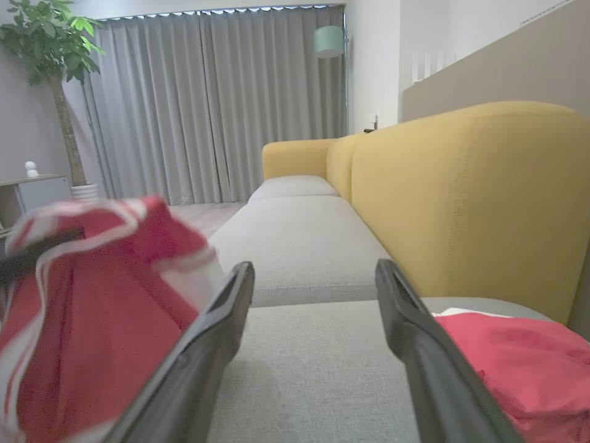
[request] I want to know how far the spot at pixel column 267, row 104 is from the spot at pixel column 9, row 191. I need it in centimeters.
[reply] 249.1cm.
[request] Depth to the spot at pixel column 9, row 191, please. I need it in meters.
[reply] 2.268m.
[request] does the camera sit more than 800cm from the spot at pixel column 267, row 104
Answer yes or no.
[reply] No.
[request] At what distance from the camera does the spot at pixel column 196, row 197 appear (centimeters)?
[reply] 382.3cm.
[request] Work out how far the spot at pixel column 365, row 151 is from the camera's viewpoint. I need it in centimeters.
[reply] 130.4cm.
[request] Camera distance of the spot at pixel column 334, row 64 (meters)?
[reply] 3.517m.
